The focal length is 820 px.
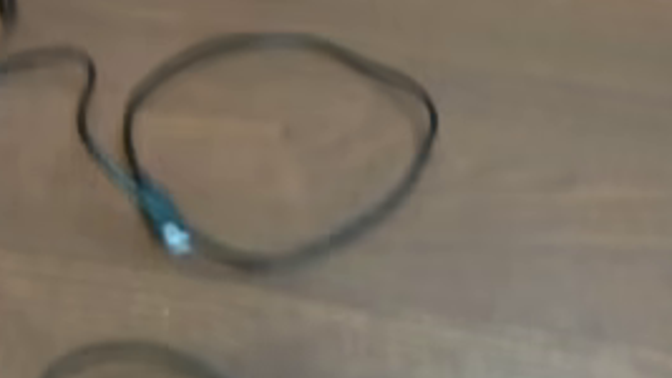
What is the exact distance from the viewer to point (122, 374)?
0.400m

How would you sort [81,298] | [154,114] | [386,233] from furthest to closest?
[154,114], [386,233], [81,298]

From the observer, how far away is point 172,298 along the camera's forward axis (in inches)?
16.92

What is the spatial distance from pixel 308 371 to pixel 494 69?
10.48 inches

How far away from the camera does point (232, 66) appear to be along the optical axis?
548 millimetres

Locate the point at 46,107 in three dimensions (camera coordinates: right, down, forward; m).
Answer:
(-0.171, -0.047, 0.513)

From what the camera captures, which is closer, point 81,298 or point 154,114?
point 81,298

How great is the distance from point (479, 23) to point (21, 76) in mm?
306

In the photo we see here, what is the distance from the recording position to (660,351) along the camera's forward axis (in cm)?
42.5

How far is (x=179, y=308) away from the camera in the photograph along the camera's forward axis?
0.427m

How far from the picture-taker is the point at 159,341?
1.357 ft

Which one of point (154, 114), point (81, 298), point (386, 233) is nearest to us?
point (81, 298)

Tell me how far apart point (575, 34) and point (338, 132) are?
0.206 metres

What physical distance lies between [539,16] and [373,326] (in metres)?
0.299

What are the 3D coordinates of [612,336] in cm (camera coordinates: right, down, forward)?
(15.2, 8.0, 43.0)

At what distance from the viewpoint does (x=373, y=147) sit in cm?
51.0

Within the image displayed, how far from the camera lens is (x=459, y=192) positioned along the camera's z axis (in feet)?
1.611

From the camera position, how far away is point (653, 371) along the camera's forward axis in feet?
1.368

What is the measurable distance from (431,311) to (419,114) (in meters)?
0.149

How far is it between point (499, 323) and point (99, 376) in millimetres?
206

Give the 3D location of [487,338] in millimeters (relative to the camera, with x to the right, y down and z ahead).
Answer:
(81, 80, 425)
